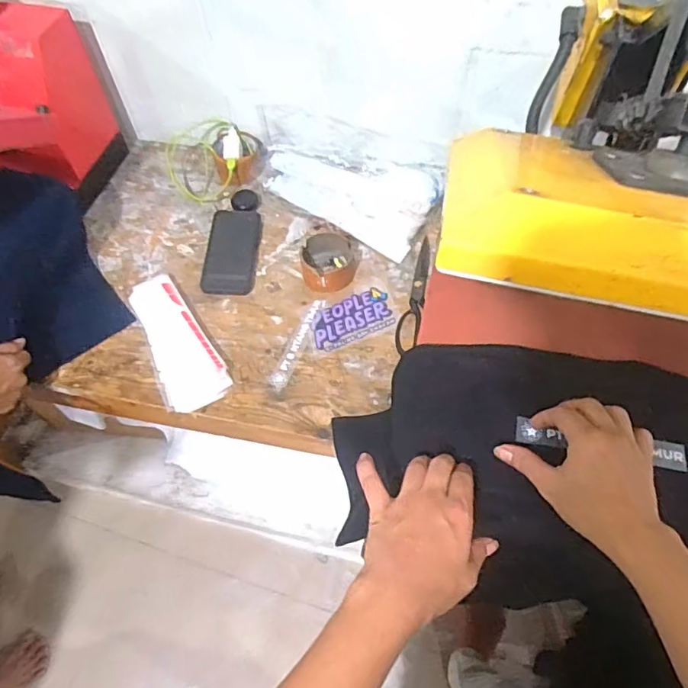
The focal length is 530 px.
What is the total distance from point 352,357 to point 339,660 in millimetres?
462

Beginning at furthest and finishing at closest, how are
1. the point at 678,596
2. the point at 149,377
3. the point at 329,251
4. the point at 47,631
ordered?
the point at 47,631, the point at 329,251, the point at 149,377, the point at 678,596

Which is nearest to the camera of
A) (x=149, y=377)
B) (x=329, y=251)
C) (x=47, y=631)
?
(x=149, y=377)

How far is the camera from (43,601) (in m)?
1.317

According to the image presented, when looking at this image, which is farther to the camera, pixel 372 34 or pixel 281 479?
pixel 281 479

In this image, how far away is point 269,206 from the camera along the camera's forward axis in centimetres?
92.5

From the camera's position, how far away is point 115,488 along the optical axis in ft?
4.517

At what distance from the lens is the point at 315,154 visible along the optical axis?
3.189ft

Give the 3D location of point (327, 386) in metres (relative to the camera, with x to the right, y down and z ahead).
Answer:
(-0.023, 0.060, 0.748)

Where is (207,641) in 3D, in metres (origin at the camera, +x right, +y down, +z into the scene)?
(-0.326, 0.707, 1.263)

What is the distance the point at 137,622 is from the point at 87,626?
11.2 centimetres

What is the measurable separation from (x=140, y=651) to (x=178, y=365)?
847 millimetres

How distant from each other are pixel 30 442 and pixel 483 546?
1.469 metres

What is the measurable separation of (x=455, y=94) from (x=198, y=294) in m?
0.513

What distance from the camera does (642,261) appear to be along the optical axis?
0.341 m

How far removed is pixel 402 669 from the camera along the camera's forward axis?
117.7cm

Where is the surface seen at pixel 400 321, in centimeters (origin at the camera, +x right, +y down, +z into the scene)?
(8.5, -3.4, 80.1)

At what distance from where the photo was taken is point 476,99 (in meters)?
0.829

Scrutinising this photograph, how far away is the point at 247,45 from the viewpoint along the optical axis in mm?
871

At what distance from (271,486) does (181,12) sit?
104.7cm

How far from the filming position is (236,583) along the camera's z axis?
1.334 m

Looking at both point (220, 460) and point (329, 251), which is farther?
point (220, 460)

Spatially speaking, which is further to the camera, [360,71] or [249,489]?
[249,489]
